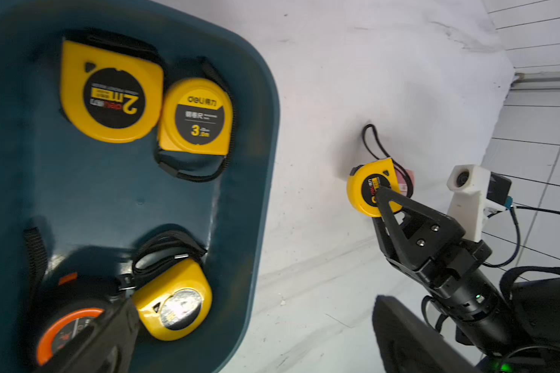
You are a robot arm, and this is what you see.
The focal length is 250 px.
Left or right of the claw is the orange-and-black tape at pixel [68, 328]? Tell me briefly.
left
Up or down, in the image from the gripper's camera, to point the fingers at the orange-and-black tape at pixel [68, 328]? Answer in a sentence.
It's down.
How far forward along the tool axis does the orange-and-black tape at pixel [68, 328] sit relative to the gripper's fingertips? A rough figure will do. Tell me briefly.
Roughly 4 cm ahead of the tips.
